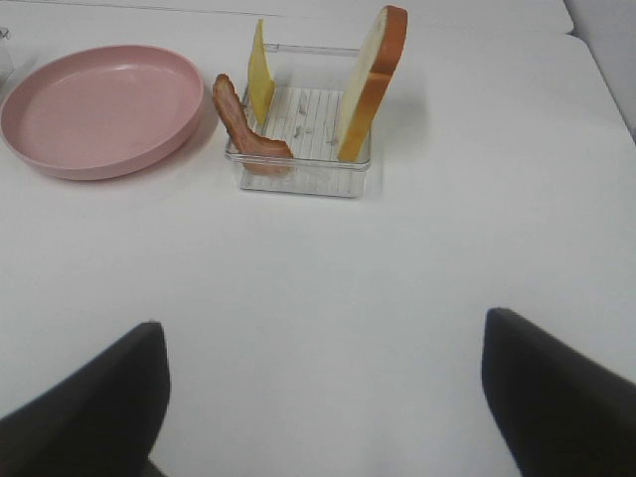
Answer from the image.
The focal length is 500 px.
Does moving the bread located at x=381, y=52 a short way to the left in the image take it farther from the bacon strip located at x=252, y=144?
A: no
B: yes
A
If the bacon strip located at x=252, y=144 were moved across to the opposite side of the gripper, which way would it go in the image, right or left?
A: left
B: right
B
